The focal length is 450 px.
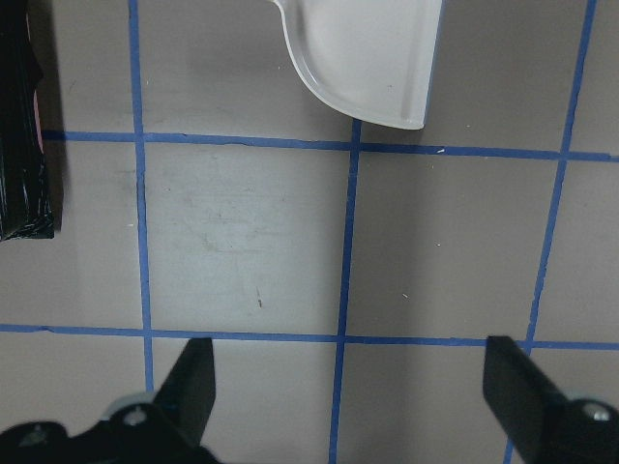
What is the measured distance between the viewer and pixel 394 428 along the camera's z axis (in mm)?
595

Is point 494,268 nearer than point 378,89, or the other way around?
point 378,89

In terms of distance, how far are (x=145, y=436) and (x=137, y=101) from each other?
1.529 ft

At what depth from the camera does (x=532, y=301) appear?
559mm

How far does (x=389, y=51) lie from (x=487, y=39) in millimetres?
108

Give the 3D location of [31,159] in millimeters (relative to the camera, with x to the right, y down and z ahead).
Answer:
(-294, -73, 464)

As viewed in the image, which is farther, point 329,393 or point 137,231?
point 329,393

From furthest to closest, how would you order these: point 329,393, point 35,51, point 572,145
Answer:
point 329,393 > point 572,145 > point 35,51

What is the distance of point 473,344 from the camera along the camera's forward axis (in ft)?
1.870

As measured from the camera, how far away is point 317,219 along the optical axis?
52.6 cm

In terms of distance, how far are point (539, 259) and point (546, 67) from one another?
221 millimetres

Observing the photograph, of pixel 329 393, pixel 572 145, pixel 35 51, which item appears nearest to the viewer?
pixel 35 51

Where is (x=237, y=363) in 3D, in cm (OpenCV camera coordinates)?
(-10.0, 16.7, 56.6)

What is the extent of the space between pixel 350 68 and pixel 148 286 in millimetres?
342

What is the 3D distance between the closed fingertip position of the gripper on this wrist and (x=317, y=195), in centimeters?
36.8

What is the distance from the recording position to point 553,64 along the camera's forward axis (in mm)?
492

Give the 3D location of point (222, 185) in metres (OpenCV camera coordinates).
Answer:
(-0.107, -0.052, 0.512)

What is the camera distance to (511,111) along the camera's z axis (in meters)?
0.503

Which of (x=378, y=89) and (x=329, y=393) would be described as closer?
(x=378, y=89)

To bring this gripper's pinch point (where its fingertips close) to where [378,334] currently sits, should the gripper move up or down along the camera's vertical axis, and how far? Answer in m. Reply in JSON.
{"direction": "down", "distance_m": 0.091}

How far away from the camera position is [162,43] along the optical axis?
47.5cm

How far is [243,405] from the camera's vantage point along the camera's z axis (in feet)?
1.903

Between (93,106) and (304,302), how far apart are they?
0.322 metres

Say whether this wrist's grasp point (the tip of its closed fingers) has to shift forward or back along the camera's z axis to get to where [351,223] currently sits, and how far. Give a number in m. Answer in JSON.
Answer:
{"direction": "forward", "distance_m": 0.369}

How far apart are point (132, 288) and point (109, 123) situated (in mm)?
192

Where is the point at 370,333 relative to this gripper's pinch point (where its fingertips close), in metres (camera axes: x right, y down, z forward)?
(0.055, 0.088, 0.403)

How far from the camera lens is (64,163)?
50.1 cm
